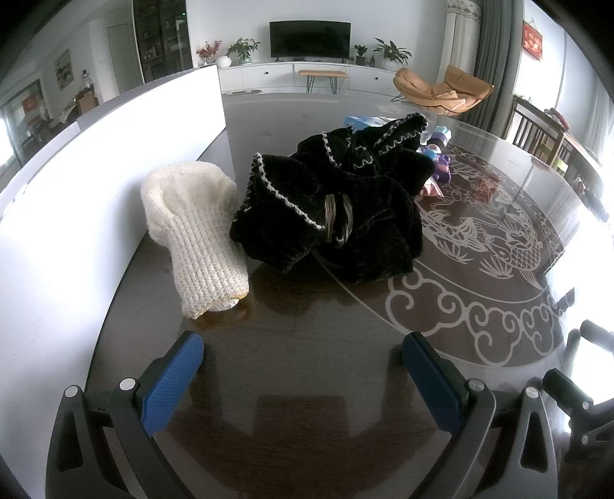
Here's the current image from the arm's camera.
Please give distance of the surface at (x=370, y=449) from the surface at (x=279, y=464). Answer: 44 millimeters
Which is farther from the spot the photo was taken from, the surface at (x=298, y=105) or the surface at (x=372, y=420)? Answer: the surface at (x=298, y=105)
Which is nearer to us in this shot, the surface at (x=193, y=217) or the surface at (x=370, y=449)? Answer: the surface at (x=370, y=449)
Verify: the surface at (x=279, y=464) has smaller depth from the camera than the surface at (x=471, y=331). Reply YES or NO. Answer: YES
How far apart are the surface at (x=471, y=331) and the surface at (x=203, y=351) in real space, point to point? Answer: 159 millimeters
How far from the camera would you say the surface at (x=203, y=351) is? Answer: 111 millimeters
